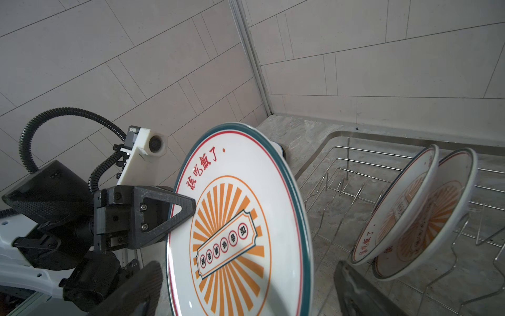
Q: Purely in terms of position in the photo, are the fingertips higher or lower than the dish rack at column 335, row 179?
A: Lower
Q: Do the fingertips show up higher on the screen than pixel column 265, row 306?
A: Yes
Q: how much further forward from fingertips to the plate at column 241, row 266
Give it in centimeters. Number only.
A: 2.3
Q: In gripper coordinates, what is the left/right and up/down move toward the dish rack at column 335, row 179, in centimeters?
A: right by 23.5 / down by 13.0
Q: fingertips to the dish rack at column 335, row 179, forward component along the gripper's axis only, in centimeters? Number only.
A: 31.9
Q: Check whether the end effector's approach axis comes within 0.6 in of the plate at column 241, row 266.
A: No
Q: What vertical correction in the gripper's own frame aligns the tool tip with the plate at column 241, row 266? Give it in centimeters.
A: down by 2.7
